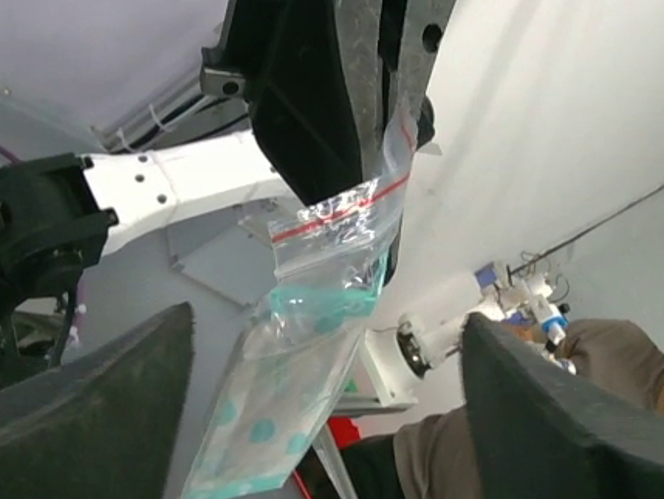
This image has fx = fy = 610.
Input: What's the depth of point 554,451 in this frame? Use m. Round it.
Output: roughly 0.08 metres
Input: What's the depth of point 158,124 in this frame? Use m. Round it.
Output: roughly 0.77 metres
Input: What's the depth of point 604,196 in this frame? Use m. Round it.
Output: roughly 2.14 metres
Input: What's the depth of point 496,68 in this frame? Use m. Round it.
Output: roughly 1.21 metres
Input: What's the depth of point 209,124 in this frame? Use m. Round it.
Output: roughly 0.76 metres
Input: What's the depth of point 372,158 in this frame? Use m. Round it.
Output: roughly 0.18 metres
